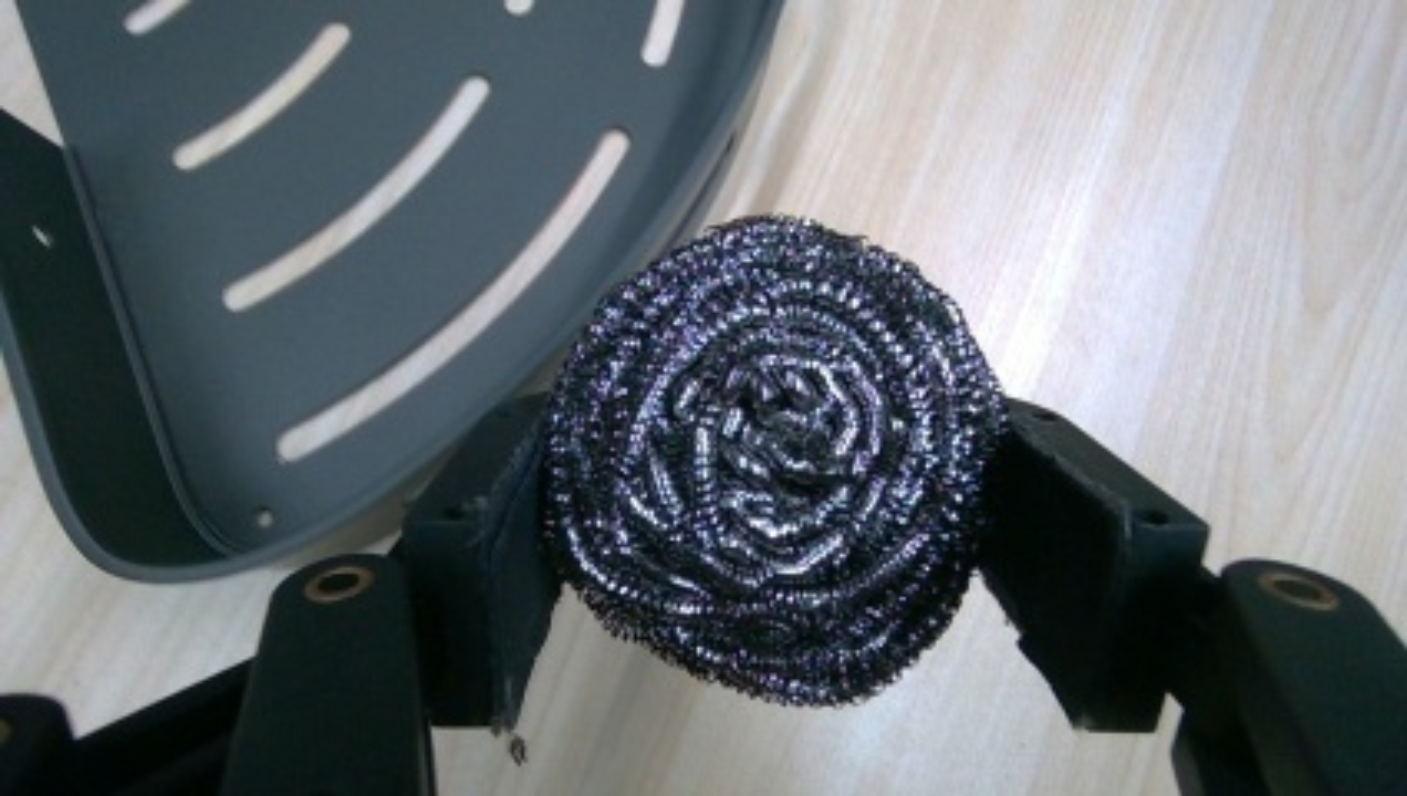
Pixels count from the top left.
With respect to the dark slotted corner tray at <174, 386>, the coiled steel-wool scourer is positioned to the right in the frame.
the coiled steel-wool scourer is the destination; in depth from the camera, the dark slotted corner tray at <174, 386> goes closer
